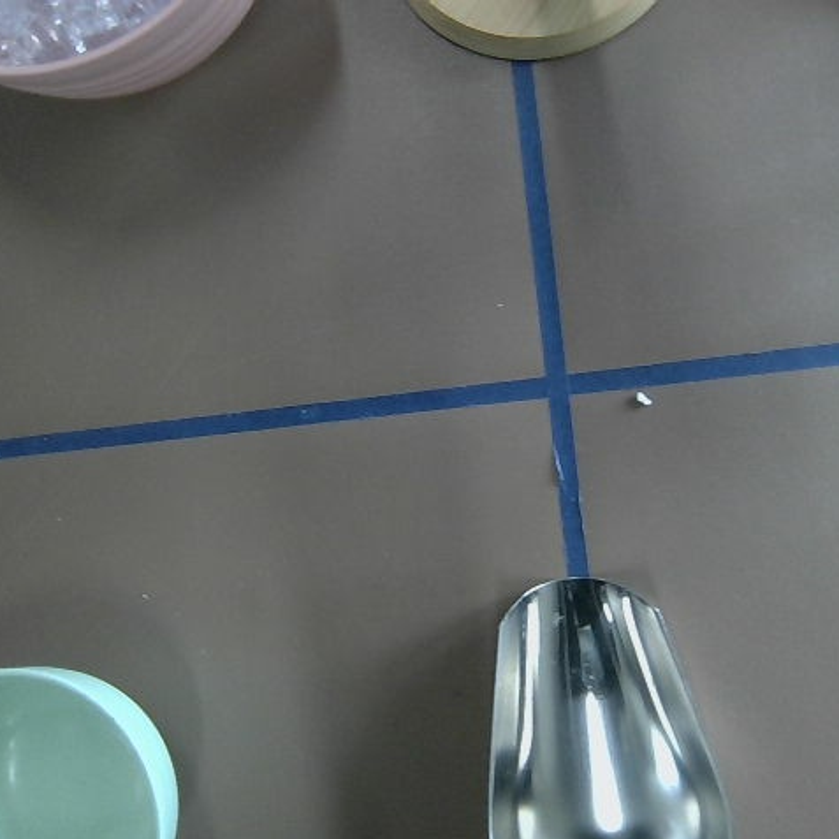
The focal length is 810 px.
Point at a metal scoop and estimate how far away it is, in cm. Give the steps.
Location: (605, 722)
Edge pixels: (493, 710), (693, 710)
Apparent size = 693 − 493 = 200 px
True size ≈ 8.5 cm
Distance = focal length × true size / apparent size = 810 × 8.5 / 200 = 34.4 cm
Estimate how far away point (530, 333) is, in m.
0.385
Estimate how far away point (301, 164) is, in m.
0.404
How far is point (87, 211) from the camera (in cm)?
41.8
